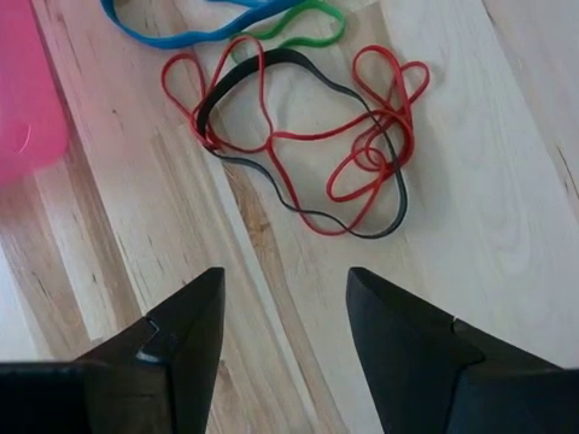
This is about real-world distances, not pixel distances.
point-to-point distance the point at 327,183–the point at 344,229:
3.1 centimeters
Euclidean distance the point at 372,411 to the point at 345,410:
1.6 centimeters
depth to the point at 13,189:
26.5 centimeters
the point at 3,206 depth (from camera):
26.6 centimeters
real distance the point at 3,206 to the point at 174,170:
13.5 centimeters
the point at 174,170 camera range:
25.1 centimeters
